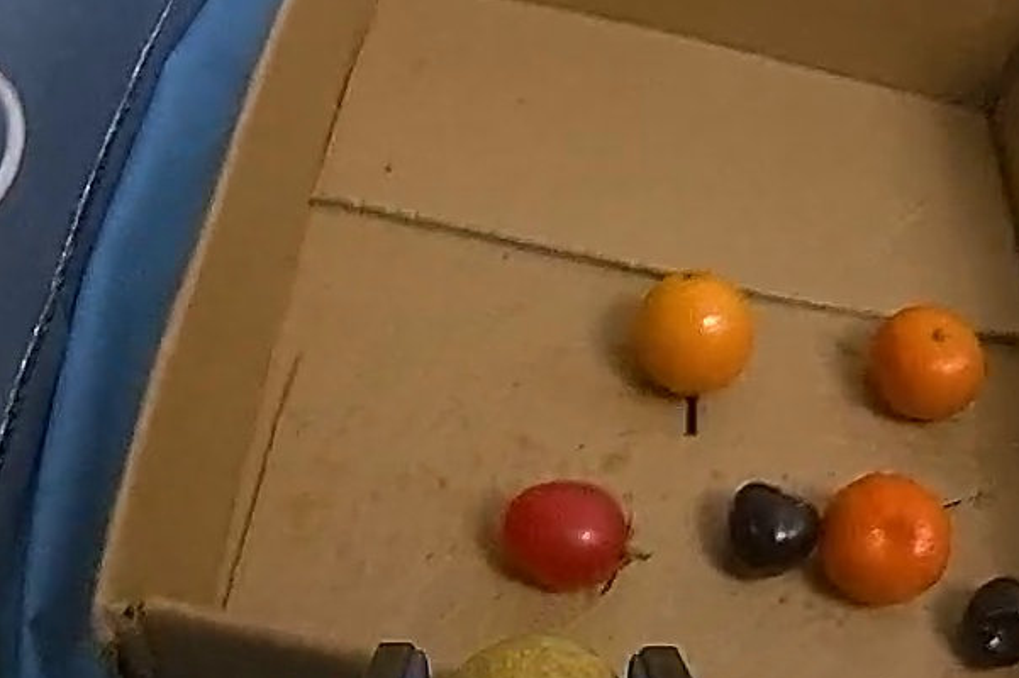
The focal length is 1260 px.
Prompt: With pixel columns counted from the left edge, is the dark round fruit at (770, 526)'s column minus the centre column negative or positive?
Response: positive

Prompt: Would the right arm have the shorter reach to the dark round fruit at (770, 526), if arms stood at the photo's left and right edges?
Response: yes

